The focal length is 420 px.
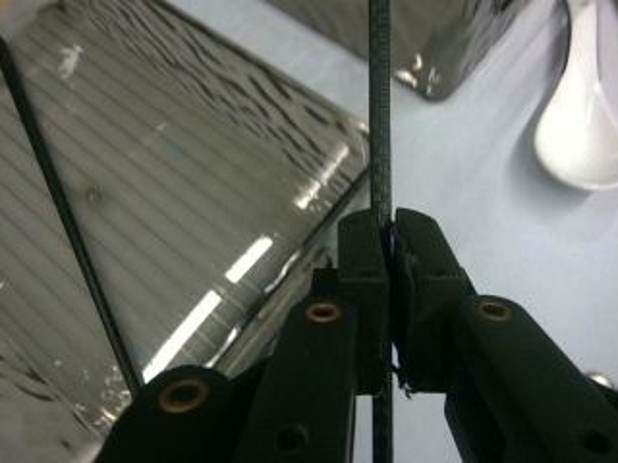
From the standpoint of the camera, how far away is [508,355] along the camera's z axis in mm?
59

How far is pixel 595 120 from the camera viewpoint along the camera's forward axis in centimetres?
19.3

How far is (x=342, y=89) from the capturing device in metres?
0.227

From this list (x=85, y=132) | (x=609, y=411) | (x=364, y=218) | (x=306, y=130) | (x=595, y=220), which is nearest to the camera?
(x=609, y=411)

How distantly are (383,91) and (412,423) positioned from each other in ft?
0.448

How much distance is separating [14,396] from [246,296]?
9.7cm

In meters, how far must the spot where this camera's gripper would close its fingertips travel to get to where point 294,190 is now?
0.105

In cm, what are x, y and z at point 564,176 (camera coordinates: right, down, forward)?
(11.3, -2.4, 17.5)

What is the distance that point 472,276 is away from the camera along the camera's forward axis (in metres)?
0.185

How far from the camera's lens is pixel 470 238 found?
0.191 meters

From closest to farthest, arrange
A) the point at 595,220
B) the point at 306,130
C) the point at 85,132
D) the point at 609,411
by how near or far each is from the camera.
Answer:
the point at 609,411 → the point at 306,130 → the point at 595,220 → the point at 85,132

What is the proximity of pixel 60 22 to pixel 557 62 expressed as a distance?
0.955 ft

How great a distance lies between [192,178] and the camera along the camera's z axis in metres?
0.221

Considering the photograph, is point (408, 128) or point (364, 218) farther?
point (408, 128)

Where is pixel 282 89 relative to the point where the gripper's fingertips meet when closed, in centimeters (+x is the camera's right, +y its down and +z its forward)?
(-2.8, -5.7, 3.4)

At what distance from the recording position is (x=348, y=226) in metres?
0.094

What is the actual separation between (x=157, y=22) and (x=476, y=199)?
6.32 inches

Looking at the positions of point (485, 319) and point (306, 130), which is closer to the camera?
point (485, 319)

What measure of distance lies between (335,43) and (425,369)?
8.14 inches

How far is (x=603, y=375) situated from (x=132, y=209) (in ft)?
0.756

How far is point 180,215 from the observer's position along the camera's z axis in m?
0.215

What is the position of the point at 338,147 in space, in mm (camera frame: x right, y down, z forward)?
(11, -31, 155)

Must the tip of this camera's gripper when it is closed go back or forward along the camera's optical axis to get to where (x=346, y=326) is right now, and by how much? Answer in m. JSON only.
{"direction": "back", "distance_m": 0.045}

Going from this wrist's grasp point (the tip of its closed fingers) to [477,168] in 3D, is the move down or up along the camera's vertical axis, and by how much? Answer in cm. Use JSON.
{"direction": "up", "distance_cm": 3.9}

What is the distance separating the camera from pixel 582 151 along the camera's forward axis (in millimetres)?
192

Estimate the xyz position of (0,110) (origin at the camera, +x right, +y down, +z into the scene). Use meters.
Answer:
(-0.175, -0.069, 0.253)

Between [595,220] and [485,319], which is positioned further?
[595,220]
